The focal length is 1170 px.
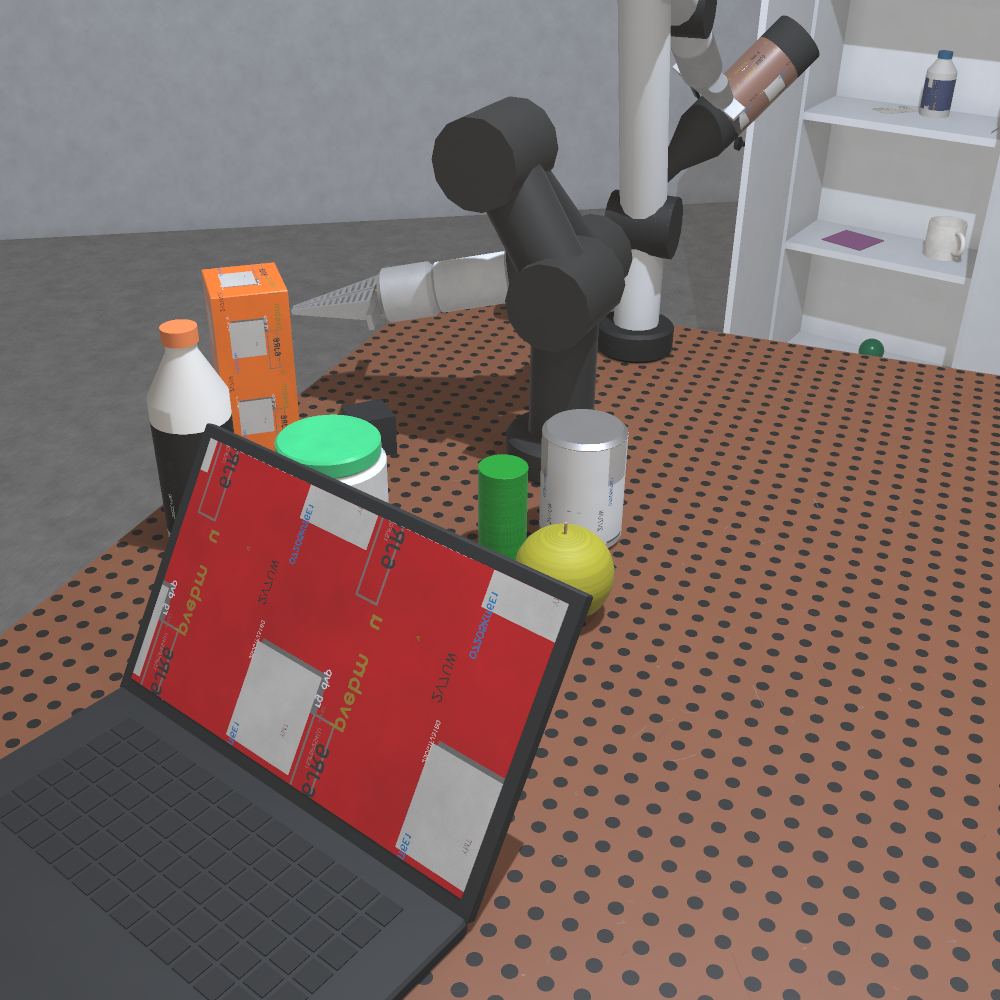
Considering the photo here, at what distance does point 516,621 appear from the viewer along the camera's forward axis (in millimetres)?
685

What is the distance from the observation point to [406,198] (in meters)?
3.786

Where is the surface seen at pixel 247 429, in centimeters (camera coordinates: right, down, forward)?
(-23.6, -6.6, 109.4)

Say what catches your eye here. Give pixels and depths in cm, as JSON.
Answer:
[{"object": "cylinder", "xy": [502, 503], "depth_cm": 99.2}, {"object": "box", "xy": [253, 347], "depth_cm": 105.6}]

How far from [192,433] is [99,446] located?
1627 millimetres

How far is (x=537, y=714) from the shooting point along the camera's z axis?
672mm

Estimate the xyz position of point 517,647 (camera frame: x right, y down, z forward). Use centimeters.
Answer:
(1.0, 8.6, 68.3)

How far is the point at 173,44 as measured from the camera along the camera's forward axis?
11.221ft

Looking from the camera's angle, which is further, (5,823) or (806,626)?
(806,626)

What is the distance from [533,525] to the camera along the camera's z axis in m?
1.074

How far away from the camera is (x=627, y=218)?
4.292 ft

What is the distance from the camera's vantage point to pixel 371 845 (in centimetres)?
72.4

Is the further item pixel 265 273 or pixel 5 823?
pixel 265 273

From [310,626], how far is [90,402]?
6.806 ft

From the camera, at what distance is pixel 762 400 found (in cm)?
130.0

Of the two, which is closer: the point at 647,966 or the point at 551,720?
the point at 647,966

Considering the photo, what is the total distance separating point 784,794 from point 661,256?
717 millimetres

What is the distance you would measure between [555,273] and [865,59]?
1.947 m
